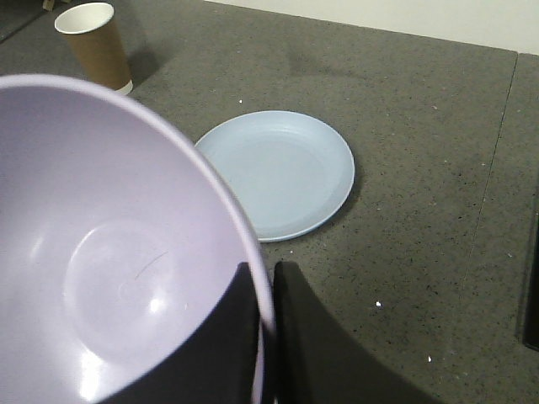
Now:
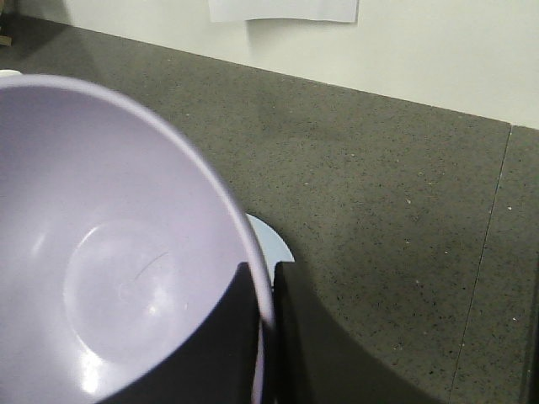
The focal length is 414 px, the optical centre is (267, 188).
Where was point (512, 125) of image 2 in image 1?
[518, 54]
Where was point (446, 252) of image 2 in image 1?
[467, 141]
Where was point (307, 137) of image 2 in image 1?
[344, 65]
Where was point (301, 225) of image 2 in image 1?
[345, 127]
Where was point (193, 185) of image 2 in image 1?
moved
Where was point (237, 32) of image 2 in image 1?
out of view
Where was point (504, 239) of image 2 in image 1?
[514, 131]
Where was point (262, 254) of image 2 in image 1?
moved
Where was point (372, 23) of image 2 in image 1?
out of view
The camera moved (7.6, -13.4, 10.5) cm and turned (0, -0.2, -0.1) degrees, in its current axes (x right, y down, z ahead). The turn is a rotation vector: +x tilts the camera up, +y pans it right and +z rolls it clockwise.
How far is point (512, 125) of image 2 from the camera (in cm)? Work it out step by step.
Match in image 1: (518, 54)
Lens distortion: small
Without the rotation = (518, 54) rotated by (0, 0.2, 0.1) degrees = (520, 54)
Disparity in y = 54 − 125 = -71 px
Pixels from centre = 54 − 188 = -134 px
Depth = (focal length × move down − pixels from centre × move ahead) ÷ disparity = (414 × (-13.4) − (-134) × 10.5) ÷ (-71) = (-5547.6 − (-1407)) ÷ (-71) = -4140.6 ÷ (-71) = 58.3 cm
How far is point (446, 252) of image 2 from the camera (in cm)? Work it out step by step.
Match in image 1: (467, 141)
Lens distortion: small
Without the rotation = (467, 141) rotated by (0, 0.2, 0.1) degrees = (469, 141)
Disparity in y = 141 − 252 = -111 px
Pixels from centre = 141 − 188 = -47 px
Depth = (focal length × move down − pixels from centre × move ahead) ÷ disparity = (414 × (-13.4) − (-47) × 10.5) ÷ (-111) = (-5547.6 − (-493.5)) ÷ (-111) = -5054.1 ÷ (-111) = 45.5 cm
